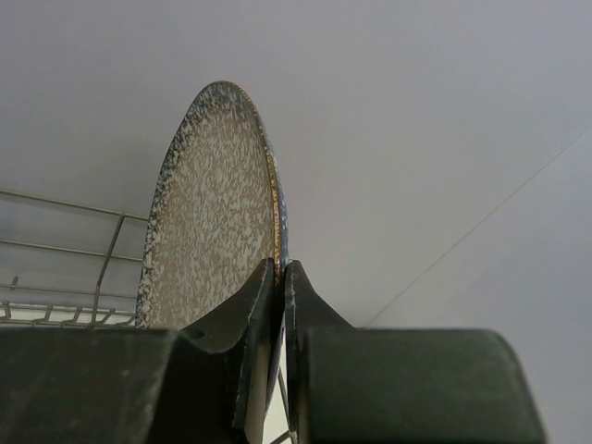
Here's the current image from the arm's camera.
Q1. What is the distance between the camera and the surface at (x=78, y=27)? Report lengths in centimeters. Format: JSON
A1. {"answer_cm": 24.8}

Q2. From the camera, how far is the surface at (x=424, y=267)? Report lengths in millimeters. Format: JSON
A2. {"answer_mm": 602}

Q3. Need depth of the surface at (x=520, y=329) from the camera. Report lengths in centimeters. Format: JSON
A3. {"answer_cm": 47.8}

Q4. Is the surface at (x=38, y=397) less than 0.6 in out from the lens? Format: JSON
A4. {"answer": false}

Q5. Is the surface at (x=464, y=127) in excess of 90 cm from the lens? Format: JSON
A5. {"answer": false}

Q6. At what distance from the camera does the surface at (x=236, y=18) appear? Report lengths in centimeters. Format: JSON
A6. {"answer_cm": 27.1}

